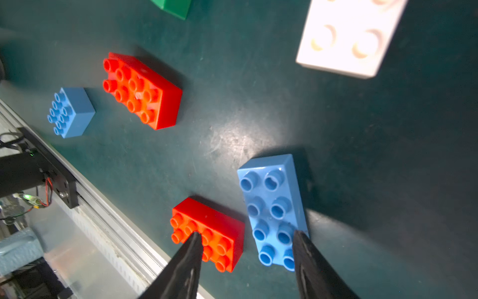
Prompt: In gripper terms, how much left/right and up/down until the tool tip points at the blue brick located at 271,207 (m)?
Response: 0.014 right; 0.014 up

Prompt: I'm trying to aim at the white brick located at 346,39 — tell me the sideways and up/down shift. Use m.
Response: 0.040 right; 0.095 up

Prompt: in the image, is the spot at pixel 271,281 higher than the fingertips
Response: no

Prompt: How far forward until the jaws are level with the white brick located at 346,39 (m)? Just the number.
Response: 0.021

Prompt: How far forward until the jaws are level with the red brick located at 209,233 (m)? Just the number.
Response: 0.029

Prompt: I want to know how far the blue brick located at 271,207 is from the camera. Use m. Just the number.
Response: 0.100

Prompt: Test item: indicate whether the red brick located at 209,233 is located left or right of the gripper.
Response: left

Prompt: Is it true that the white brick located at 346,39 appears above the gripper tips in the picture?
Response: yes

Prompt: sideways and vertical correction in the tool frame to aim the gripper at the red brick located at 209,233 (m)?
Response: 0.029 left; 0.029 down

